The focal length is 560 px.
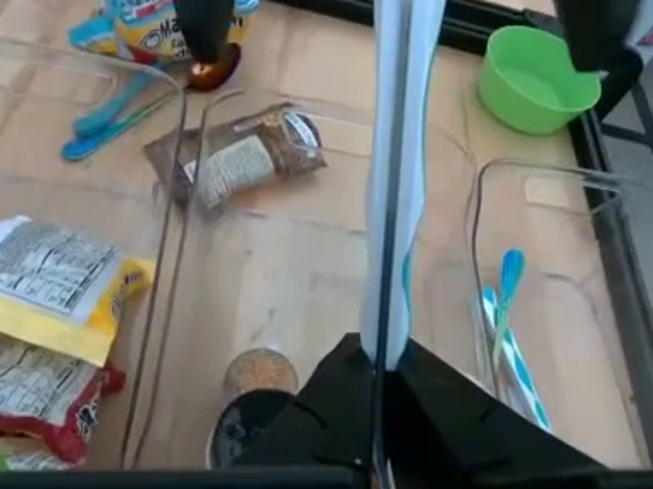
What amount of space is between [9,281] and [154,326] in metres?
0.128

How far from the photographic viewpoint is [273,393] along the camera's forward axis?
0.234 meters

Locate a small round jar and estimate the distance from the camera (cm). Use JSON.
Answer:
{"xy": [261, 374], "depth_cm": 29.2}

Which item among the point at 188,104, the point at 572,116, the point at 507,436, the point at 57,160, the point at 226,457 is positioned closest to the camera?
the point at 507,436

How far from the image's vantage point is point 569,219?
49.6 centimetres

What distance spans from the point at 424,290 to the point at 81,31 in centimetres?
35.2

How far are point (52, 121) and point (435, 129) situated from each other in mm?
325

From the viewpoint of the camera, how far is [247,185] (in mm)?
418

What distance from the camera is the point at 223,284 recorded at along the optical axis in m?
0.382

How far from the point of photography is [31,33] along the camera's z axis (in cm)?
46.4

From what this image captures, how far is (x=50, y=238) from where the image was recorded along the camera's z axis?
280 mm

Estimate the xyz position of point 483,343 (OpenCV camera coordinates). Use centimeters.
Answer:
(11.3, 7.2, 40.2)

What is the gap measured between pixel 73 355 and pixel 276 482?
24.6 centimetres

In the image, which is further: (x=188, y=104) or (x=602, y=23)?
(x=188, y=104)

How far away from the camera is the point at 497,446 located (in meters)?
0.062

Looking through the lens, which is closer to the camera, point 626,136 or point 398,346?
point 398,346

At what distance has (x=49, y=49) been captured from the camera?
18.02 inches

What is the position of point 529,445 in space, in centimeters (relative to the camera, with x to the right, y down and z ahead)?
(2.3, 2.3, 6.2)
